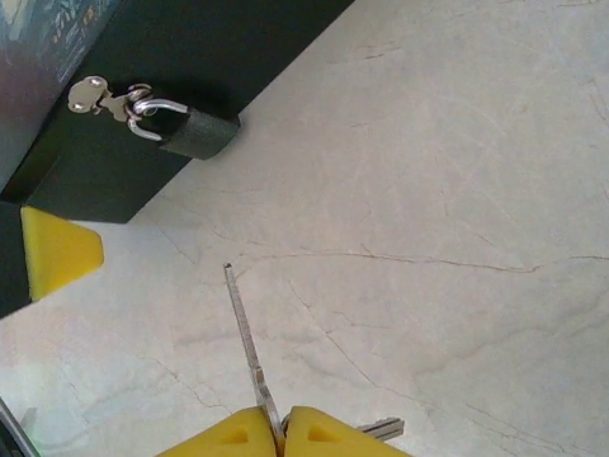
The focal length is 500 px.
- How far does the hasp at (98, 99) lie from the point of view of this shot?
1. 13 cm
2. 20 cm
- 2
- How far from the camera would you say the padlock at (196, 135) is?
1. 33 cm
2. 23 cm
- 2
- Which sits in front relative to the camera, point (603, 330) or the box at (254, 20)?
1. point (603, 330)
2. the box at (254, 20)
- 1
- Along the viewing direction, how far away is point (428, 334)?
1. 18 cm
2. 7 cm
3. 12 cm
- 1
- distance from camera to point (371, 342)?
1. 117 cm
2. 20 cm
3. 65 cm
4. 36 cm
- 2
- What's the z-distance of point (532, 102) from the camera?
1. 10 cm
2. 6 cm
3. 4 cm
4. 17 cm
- 4
